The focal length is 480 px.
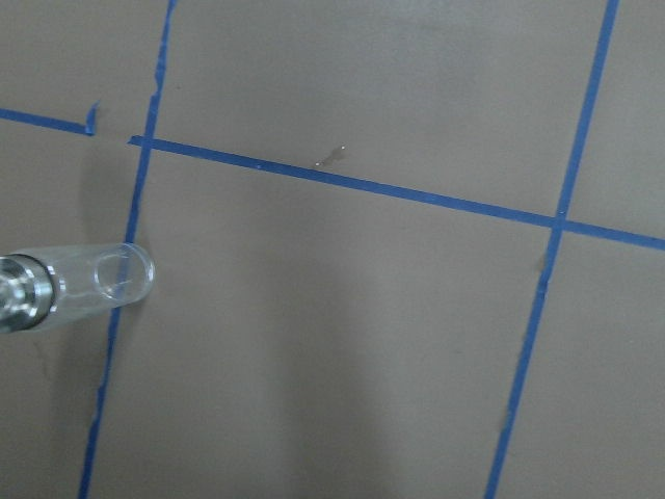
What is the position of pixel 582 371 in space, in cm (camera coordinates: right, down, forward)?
(23.5, 11.7, 45.4)

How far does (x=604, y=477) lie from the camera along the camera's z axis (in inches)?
18.08

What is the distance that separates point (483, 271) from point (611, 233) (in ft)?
0.40

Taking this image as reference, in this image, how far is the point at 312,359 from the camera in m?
0.47

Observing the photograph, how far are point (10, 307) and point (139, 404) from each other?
0.21 metres

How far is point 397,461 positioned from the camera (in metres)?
0.47

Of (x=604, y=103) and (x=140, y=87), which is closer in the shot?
(x=604, y=103)

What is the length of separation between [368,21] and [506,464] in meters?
0.44

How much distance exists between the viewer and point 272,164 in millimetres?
462

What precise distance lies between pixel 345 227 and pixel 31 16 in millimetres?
372

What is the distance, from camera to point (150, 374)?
48.3cm

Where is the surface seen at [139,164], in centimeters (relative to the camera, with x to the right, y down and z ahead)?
(-19.0, -8.2, 47.1)

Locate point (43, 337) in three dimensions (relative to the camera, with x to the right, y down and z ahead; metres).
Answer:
(-0.296, 0.091, 0.488)

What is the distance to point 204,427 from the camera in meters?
0.48

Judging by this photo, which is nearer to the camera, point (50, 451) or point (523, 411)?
point (523, 411)

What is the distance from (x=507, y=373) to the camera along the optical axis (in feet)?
1.51

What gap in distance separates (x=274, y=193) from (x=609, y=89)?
32.2 centimetres

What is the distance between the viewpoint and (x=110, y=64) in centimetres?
46.7

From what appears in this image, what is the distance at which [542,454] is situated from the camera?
0.46 m

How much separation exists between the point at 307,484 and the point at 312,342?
0.14 metres
